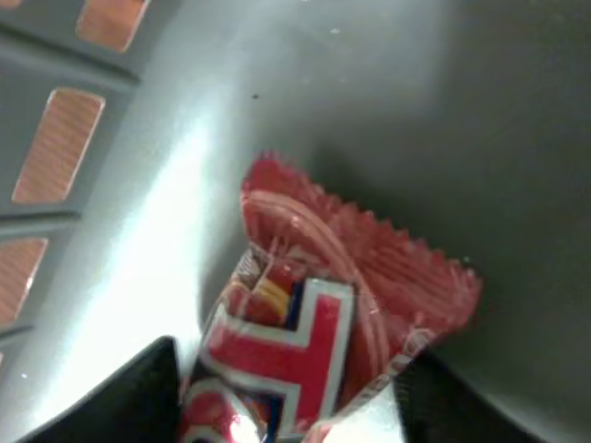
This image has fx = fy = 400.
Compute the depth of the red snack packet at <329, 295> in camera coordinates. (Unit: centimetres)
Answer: 7.2 cm
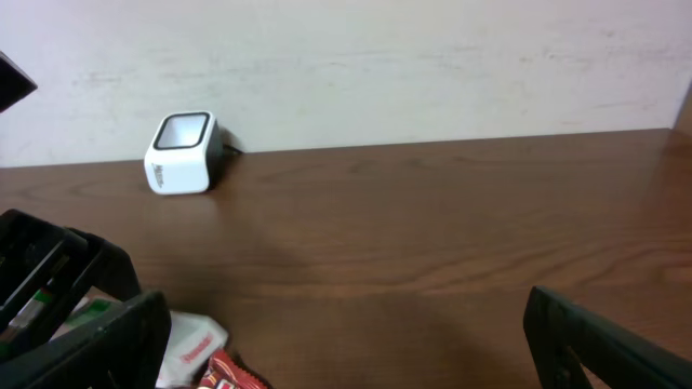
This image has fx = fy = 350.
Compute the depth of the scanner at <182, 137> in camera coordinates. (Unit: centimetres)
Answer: 49.8 cm
